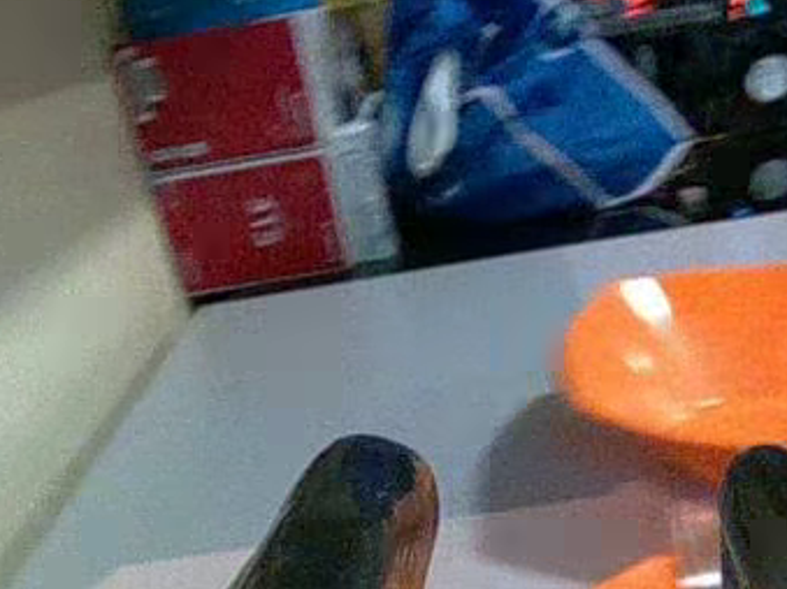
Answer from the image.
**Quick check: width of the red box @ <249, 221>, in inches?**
4.0 in wide.

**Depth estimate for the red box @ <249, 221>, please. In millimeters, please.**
807 mm from the camera.

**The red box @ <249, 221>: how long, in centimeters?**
That's around 14.3 cm.

